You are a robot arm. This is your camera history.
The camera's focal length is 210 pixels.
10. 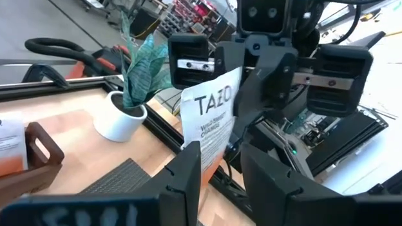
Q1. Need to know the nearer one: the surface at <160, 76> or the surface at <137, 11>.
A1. The surface at <160, 76>.

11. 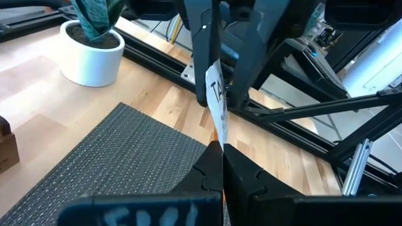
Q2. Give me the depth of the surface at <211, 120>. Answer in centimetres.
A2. 44.1cm.

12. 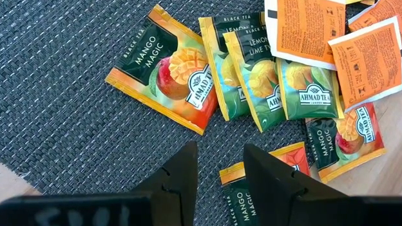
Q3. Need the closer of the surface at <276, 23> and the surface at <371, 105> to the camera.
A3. The surface at <276, 23>.

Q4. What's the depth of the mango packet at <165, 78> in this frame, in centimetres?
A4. 14.7cm.

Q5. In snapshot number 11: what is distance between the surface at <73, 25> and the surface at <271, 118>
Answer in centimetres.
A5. 43.1cm.

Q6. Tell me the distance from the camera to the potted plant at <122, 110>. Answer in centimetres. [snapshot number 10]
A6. 45.6cm.

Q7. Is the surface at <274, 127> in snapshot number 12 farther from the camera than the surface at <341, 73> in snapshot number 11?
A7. No.

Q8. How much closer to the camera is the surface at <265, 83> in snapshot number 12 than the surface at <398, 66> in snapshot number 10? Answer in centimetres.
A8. 338.4cm.

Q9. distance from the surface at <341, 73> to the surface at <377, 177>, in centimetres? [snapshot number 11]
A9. 359.6cm.

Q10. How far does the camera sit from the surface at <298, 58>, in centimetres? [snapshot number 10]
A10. 19.6cm.

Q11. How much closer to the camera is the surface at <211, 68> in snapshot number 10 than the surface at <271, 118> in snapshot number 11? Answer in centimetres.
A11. 25.9cm.

